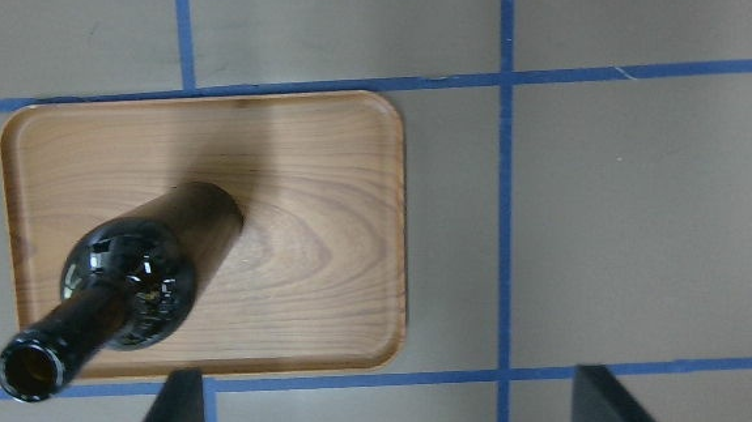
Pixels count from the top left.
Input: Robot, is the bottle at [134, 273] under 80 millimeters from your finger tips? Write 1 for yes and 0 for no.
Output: 0
